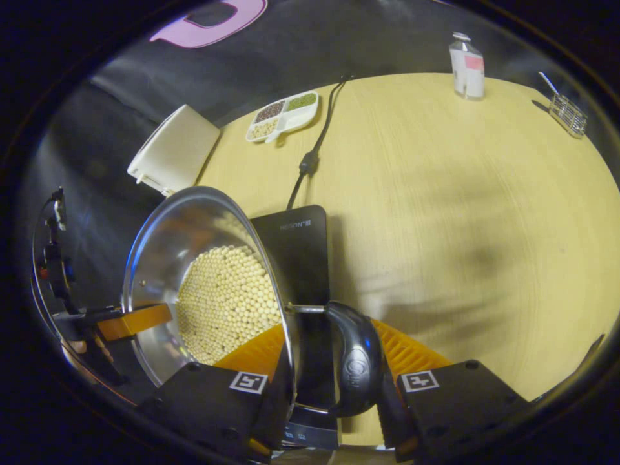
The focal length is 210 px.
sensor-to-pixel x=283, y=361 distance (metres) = 0.08
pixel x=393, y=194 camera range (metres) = 0.24
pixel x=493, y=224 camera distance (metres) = 0.17
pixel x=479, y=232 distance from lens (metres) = 0.18
